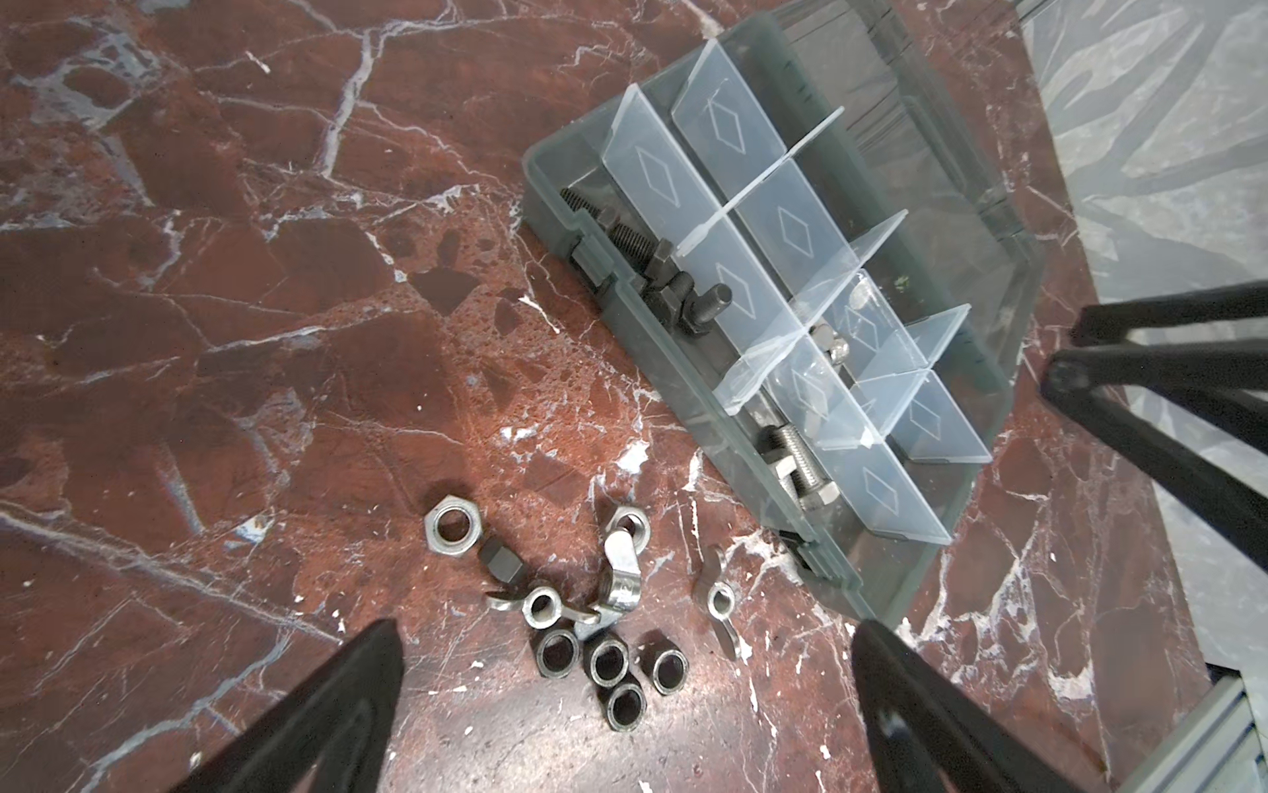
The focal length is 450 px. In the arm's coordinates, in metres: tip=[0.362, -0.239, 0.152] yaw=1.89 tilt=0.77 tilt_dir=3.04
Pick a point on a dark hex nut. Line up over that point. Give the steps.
Dark hex nut: pixel (504, 563)
Where the gripper would land: (528, 569)
Offset right in the picture ≈ -0.012 m
Offset up in the picture ≈ 0.004 m
Picture right, in the arm's axes = (cos(yaw), sin(yaw)) = (cos(1.89), sin(1.89)) = (-0.314, 0.949)
Picture up, in the arm's axes = (-sin(yaw), cos(yaw)) = (-0.949, -0.314)
Move = offset right × picture right + offset up × picture up = -0.012 × (-0.314, 0.949) + 0.004 × (-0.949, -0.314) = (0.000, -0.013) m
New position = tip + move = (0.362, -0.239) + (0.000, -0.013) = (0.362, -0.252) m
Distance to move = √(0.000² + (-0.013)²) = 0.013 m
Lined up already (within 0.02 m)? 0.013 < 0.02, so yes
